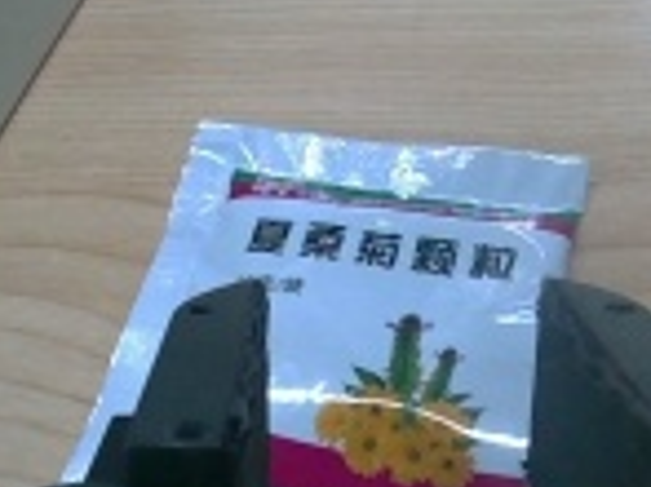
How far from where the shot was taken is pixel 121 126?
205 mm

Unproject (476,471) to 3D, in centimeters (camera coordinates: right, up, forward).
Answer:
(2.1, -3.1, 13.0)

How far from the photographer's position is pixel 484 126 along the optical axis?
0.588 feet

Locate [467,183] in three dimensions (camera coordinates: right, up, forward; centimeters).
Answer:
(2.4, 1.0, 16.7)

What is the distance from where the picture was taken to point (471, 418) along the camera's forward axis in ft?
0.442

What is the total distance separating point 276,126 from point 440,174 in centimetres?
4.0

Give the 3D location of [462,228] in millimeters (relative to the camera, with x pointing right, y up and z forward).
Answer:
(22, 2, 156)

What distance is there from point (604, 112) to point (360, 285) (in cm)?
5.8

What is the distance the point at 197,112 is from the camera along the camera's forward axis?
0.661ft

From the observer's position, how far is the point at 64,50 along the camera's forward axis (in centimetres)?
22.9

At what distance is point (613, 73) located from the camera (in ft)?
0.591

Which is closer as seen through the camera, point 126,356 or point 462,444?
point 462,444

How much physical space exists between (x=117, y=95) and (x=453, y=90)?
75mm

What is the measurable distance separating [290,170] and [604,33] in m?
0.067

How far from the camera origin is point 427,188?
167 millimetres

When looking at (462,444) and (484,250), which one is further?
(484,250)

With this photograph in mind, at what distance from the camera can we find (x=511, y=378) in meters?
0.137

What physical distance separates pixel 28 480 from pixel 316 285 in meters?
0.056

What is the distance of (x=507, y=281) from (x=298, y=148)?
0.163ft

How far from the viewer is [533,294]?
0.482 ft
